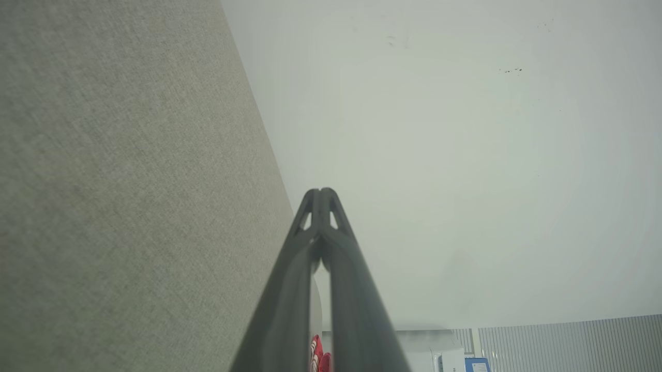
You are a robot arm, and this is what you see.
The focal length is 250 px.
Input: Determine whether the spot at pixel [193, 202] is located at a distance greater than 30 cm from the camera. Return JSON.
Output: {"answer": false}
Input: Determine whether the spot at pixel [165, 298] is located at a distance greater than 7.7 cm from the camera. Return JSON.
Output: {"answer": true}
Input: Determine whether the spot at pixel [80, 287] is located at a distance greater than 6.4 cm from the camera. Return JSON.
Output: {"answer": true}
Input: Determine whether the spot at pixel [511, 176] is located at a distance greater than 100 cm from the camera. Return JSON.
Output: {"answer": false}
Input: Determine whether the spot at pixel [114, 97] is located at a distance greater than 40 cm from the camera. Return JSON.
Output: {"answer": false}
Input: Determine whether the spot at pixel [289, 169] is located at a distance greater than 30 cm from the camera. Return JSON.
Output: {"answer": true}
